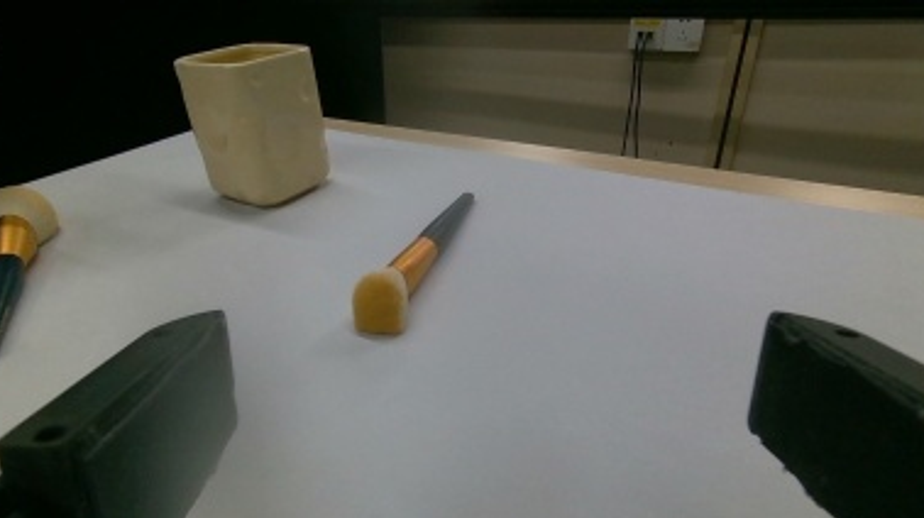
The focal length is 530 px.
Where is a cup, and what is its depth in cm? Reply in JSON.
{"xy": [245, 81], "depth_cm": 36.4}
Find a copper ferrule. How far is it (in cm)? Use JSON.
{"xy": [13, 238], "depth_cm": 35.1}
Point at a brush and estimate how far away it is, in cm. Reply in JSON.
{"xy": [382, 291], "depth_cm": 26.5}
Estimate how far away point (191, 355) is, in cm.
7.3
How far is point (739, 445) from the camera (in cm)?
19.8
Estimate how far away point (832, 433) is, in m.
0.076
